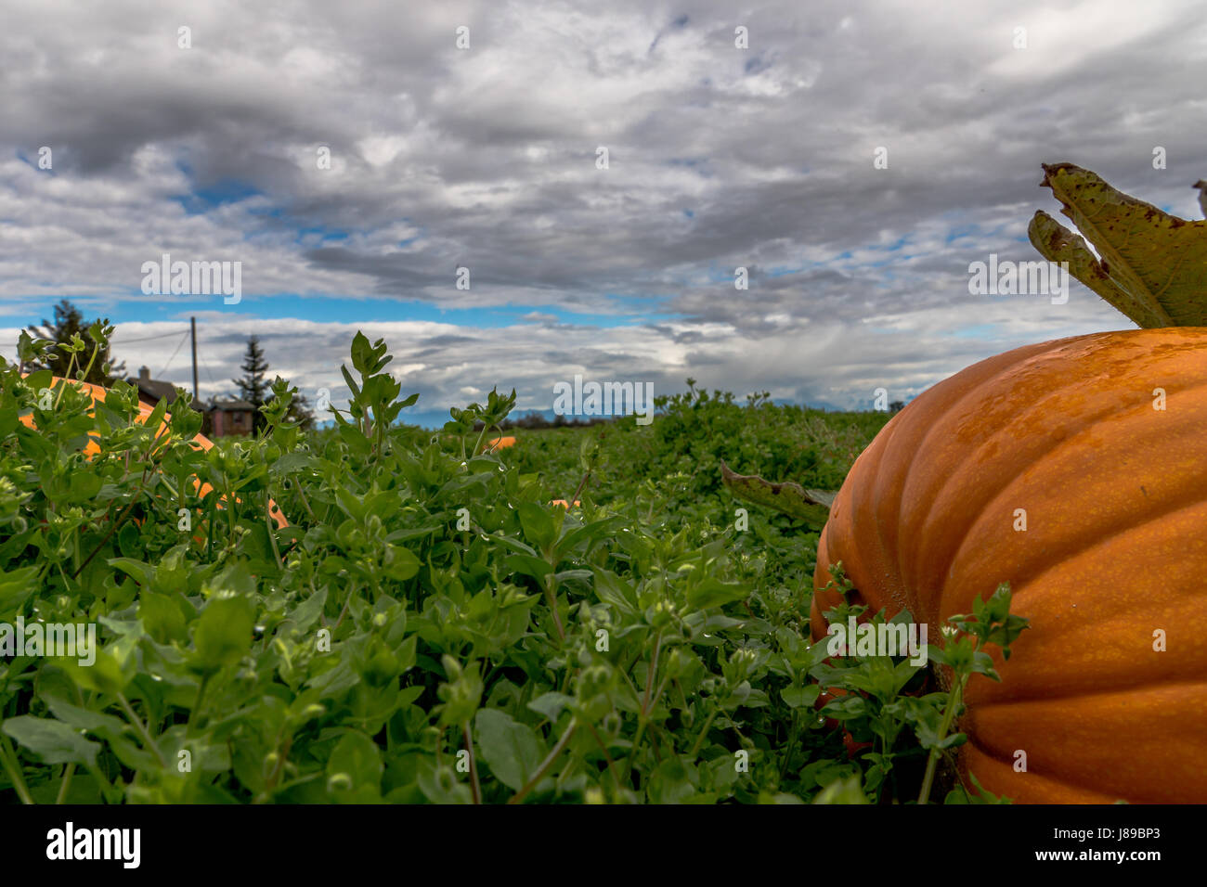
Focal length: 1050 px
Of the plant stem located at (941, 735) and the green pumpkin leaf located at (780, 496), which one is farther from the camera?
the green pumpkin leaf
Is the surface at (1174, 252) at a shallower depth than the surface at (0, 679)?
no
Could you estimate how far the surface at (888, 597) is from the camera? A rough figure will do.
approximately 702 mm
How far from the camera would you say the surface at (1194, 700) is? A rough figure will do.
approximately 550 mm
